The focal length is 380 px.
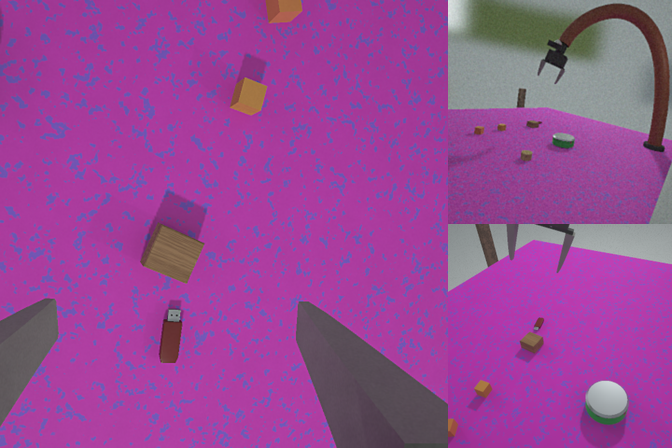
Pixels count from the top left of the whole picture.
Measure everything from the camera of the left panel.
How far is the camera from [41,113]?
12.97 inches

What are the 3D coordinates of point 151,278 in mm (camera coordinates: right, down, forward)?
(-72, 54, 372)

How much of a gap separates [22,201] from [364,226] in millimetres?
363

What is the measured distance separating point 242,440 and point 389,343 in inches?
8.34

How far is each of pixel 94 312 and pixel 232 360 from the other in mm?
154

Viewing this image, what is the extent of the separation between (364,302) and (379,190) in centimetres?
13.2

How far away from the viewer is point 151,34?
355mm

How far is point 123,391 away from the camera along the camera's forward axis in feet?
1.218

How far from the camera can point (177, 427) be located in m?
0.392

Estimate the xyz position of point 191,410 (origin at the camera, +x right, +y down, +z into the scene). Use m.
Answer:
(-0.034, 0.196, 0.396)

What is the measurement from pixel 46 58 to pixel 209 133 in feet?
0.527

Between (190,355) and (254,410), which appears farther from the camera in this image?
(254,410)

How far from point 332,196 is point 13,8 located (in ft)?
1.168

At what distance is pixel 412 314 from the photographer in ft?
1.580

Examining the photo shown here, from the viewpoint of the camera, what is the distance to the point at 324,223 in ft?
1.415

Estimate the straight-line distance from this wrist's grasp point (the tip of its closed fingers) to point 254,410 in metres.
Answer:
0.333

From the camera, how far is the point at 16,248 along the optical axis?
33.1 centimetres

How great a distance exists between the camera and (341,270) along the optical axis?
0.443m

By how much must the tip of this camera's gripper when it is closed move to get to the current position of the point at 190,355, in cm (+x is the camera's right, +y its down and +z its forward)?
(-1.7, 10.1, 25.3)

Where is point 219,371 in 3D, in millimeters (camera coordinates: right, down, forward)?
(-5, 157, 403)

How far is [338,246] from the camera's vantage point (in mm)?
439
